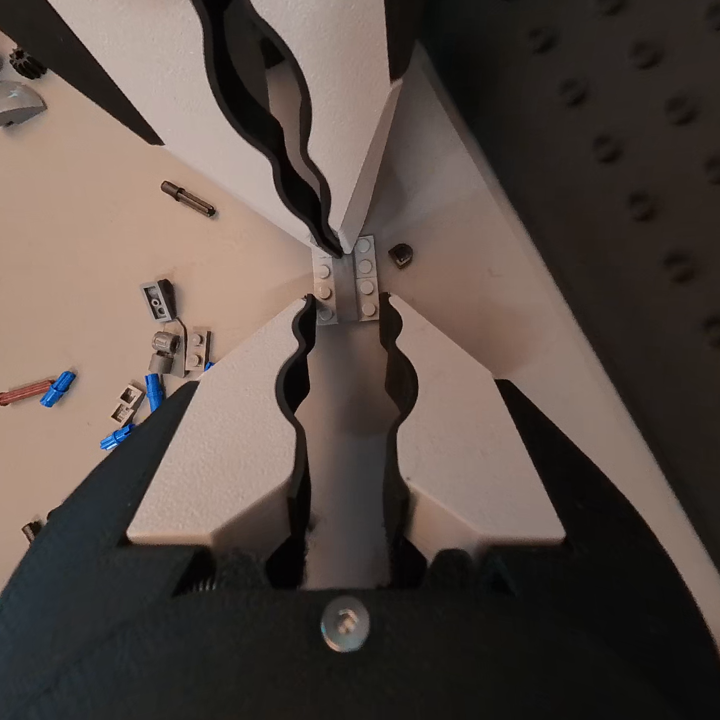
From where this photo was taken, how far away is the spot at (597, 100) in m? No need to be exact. 0.13
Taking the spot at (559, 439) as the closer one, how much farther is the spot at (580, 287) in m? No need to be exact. 0.06
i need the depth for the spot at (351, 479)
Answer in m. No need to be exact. 0.15
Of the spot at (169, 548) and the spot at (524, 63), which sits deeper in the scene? spot at (524, 63)
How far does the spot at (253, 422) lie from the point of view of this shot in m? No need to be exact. 0.08
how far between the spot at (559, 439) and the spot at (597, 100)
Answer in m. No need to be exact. 0.12
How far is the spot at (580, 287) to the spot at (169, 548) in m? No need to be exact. 0.14
